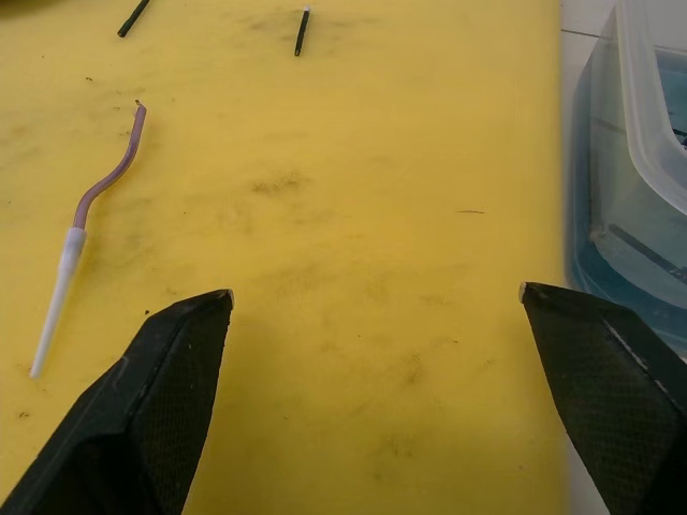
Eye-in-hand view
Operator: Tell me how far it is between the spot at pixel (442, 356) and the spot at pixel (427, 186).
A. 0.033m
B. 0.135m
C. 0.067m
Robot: C.
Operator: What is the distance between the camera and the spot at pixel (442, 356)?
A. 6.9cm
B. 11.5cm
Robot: B.
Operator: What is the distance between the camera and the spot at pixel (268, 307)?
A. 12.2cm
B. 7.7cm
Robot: A.
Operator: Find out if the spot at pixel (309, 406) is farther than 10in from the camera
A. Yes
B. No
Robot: B.
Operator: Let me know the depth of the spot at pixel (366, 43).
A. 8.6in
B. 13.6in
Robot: A.
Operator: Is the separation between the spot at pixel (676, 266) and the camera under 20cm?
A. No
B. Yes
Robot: B.
